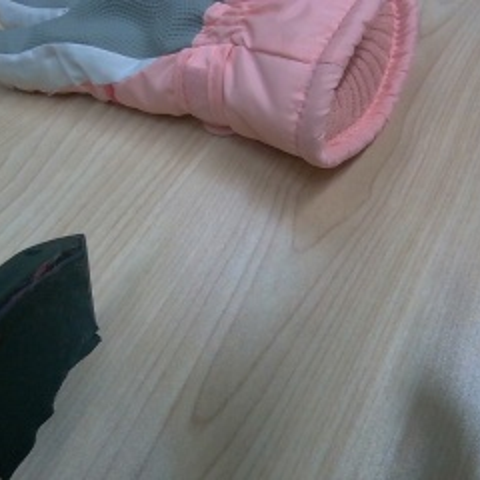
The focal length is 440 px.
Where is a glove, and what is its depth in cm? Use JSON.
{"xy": [283, 69], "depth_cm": 13.3}
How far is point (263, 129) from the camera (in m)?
0.14
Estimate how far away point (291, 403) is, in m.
0.11
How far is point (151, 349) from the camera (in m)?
0.13
